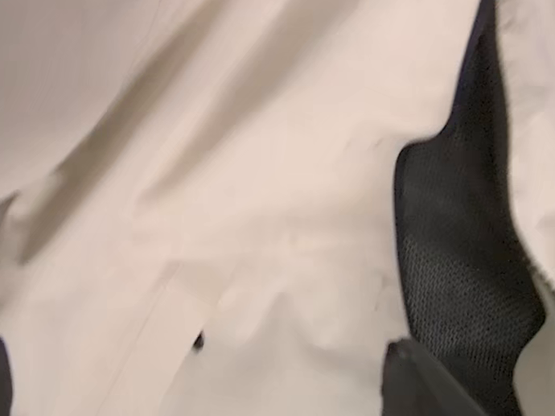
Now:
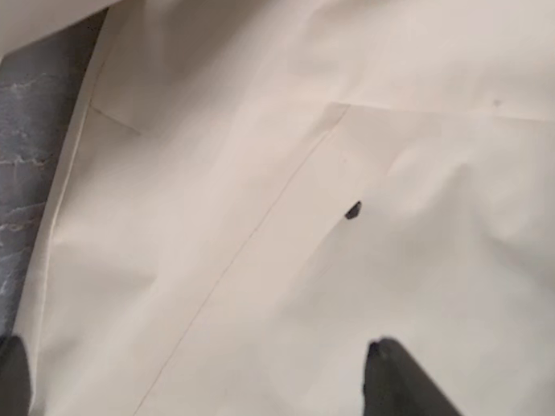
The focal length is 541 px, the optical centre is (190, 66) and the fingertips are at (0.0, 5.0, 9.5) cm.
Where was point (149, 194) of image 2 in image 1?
[26, 351]
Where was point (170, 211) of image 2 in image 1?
[44, 362]
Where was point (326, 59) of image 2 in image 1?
[154, 229]
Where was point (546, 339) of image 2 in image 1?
out of view
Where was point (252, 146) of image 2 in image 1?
[104, 303]
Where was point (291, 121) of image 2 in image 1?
[137, 280]
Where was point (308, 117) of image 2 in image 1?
[150, 275]
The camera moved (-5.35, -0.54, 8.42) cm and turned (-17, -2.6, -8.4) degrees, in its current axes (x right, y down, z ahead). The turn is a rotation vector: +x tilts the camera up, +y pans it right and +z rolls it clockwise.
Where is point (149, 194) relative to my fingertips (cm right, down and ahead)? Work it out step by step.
In image 1: (26, 351)
Lens distortion: small
Without the rotation = (26, 351) rotated by (17, 2.6, 8.4) degrees = (42, 146)
Shift in x = 42 - 149 = -107 px
Pixels from centre = 42 - 190 = -148 px
Depth = (focal length * move right - pixels from centre * move ahead) / shift = (541 * (-5.35) - (-148) * 8.42) / (-107) = (-2894.35 - (-1246.16)) / (-107) = -1648.19 / (-107) = 15.4 cm
Right of the camera ~ -1.2 cm
Down from the camera ~ 3.4 cm
From the fingertips = (right, down, depth) - fingertips = (-1.2, 3.4, 15.4) - (0.0, 5.0, 9.5) = (-1.2, -1.6, 5.9) cm
Is that point where the fingertips would close? no
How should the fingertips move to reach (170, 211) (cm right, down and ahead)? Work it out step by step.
In image 1: (44, 362)
Lens distortion: small
Without the rotation = (44, 362) rotated by (17, 2.6, 8.4) degrees = (57, 157)
Shift in x = 57 - 170 = -113 px
Pixels from centre = 57 - 190 = -133 px
Depth = (focal length * move right - pixels from centre * move ahead) / shift = (541 * (-5.35) - (-133) * 8.42) / (-113) = (-2894.35 - (-1119.86)) / (-113) = -1774.49 / (-113) = 15.7 cm
Right of the camera ~ -0.6 cm
Down from the camera ~ 3.9 cm
From the fingertips = (right, down, depth) - fingertips = (-0.6, 3.9, 15.7) - (0.0, 5.0, 9.5) = (-0.6, -1.1, 6.2) cm
Is that point where the fingertips would close? no
